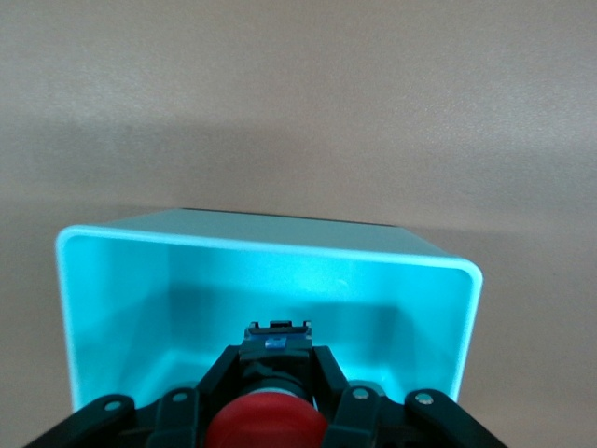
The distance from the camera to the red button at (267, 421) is 10.5 cm.
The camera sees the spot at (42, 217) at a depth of 19.5 cm.
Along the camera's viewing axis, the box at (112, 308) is 15.1 cm out.
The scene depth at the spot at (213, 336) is 20.9 cm.
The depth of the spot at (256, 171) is 18.3 cm.
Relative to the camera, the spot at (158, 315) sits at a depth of 19.2 cm.
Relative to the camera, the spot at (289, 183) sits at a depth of 18.4 cm.
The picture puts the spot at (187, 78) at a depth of 17.4 cm.
